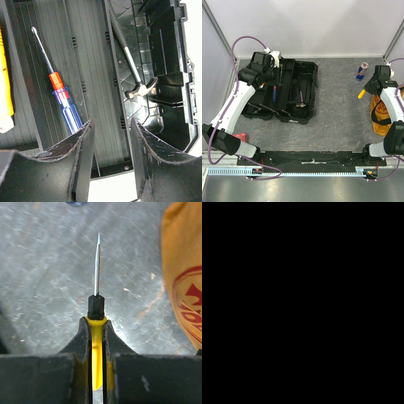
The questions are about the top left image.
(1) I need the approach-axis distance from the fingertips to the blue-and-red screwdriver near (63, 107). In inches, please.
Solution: Around 2.8 in.
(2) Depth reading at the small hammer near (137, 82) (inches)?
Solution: Around 15.4 in.
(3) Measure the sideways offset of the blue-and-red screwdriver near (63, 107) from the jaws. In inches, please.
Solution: 2.9 in left.
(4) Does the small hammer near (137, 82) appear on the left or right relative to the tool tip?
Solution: Right.
